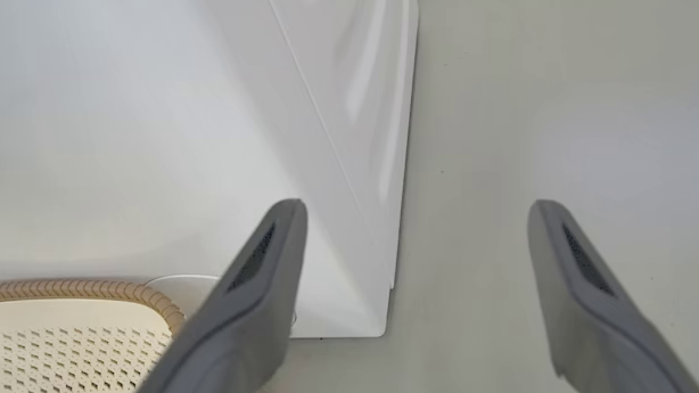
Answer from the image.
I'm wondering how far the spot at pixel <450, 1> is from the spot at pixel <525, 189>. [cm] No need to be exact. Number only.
34
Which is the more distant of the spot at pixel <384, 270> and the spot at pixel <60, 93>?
spot at pixel <384, 270>
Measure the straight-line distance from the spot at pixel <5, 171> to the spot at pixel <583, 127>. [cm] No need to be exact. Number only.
48
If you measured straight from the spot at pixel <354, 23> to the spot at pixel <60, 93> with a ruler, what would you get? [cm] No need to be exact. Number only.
21
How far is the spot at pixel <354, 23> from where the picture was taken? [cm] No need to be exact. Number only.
40
